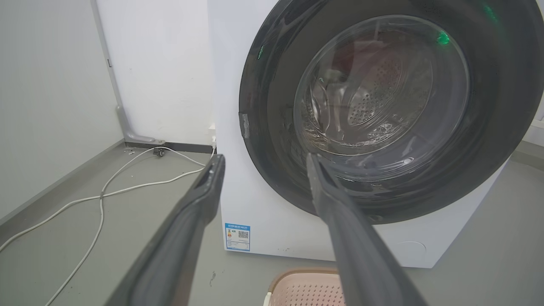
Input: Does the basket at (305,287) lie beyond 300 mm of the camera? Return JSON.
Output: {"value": true}
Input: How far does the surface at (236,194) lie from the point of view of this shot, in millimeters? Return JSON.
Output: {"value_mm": 516}
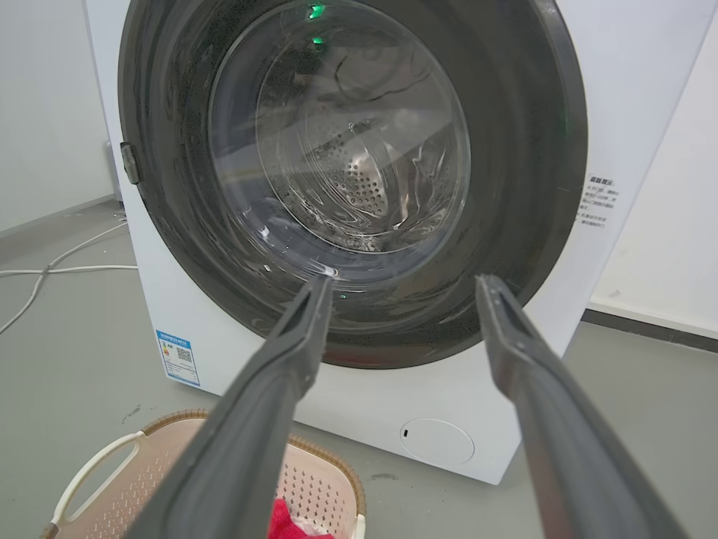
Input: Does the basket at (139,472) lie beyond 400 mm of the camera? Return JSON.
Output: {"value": true}
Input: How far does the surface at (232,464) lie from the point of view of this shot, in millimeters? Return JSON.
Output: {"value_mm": 69}
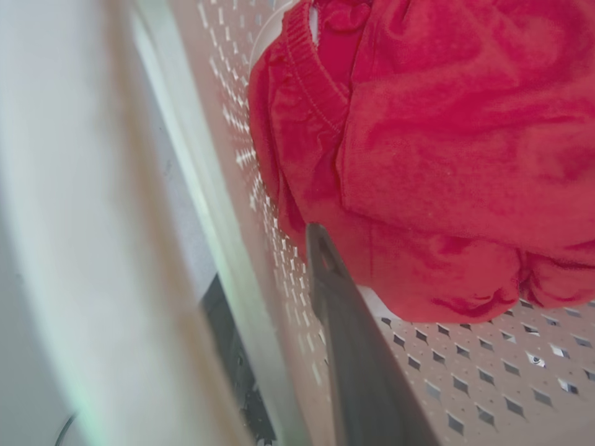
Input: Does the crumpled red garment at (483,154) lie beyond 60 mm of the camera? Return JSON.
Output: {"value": true}
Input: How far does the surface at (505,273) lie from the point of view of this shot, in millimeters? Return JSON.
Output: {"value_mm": 153}
